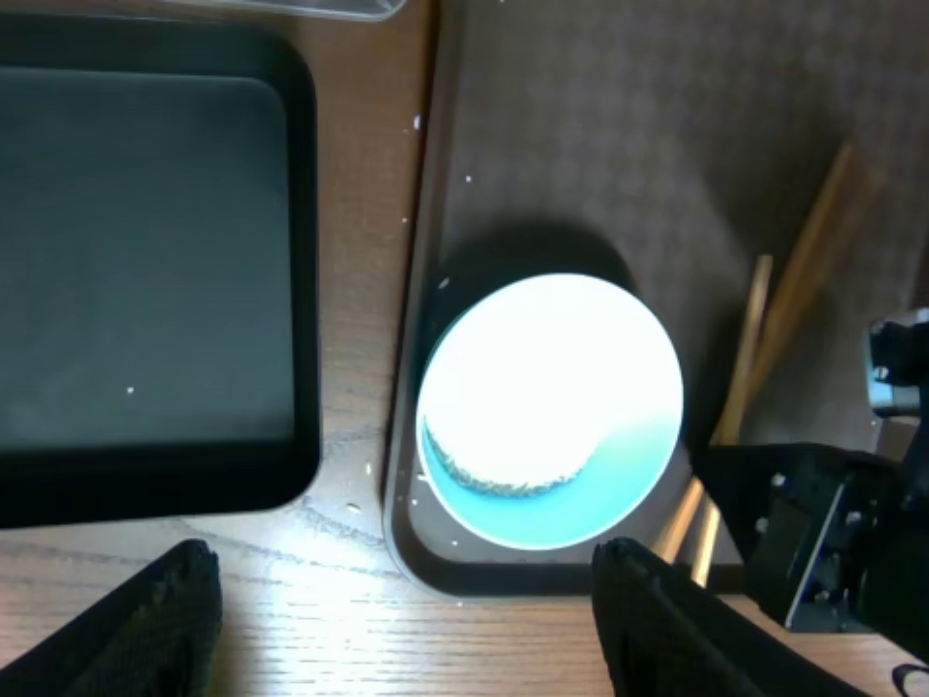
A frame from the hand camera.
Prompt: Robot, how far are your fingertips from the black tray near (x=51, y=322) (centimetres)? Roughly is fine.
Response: 23 centimeters.

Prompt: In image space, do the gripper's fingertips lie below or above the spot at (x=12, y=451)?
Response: Below.

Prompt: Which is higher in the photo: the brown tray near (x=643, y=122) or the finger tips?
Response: The brown tray near (x=643, y=122).

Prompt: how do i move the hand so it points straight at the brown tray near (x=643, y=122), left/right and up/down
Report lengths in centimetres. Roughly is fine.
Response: Right: 12 centimeters, up: 4 centimeters.

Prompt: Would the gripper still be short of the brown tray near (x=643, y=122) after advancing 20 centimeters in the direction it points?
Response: Yes.

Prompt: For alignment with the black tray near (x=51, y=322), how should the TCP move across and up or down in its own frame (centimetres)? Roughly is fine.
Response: Left: 15 centimeters, down: 3 centimeters.

